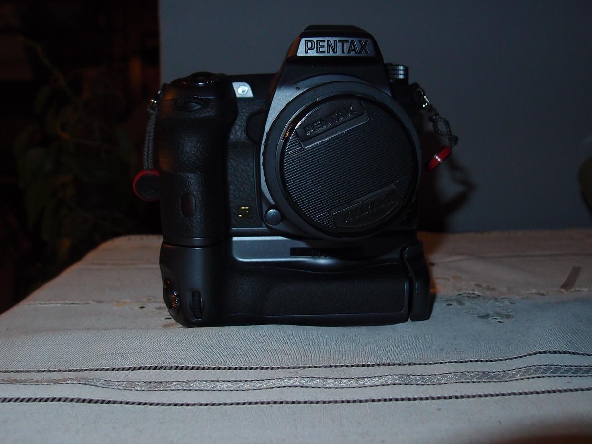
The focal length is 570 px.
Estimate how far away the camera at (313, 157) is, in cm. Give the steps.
Edges: (144, 143), (456, 143)
Actual size ~ 14.4 cm
Apparent size = 456 - 144 = 312 px
Distance = focal length * actual size / apparent size = 570 * 14.4 / 312 = 26.3 cm
